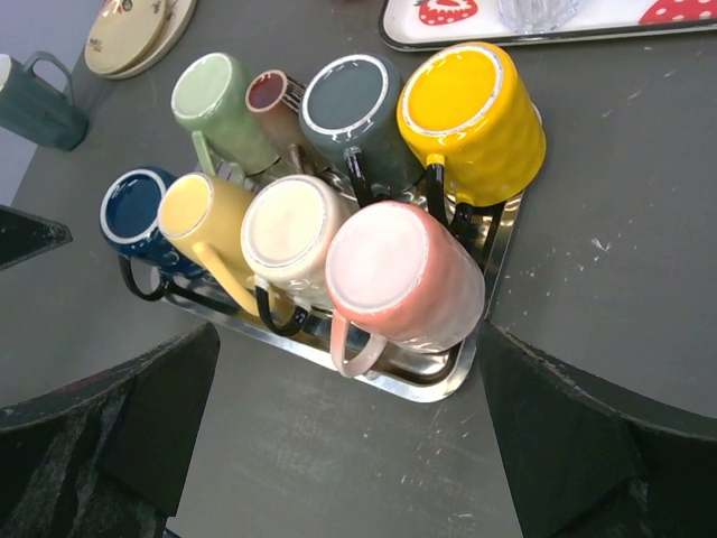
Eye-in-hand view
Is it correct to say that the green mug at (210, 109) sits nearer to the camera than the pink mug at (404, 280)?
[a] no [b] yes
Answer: a
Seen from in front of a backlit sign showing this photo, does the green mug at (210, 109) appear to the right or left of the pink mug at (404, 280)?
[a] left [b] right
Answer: a
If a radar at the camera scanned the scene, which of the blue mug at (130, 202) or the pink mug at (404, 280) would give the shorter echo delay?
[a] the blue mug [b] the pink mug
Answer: b
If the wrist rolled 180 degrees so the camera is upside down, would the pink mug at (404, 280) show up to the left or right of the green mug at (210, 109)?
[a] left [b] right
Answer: a
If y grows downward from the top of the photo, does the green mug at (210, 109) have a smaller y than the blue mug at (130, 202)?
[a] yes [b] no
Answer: a
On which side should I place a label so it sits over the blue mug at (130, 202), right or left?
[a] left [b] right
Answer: a
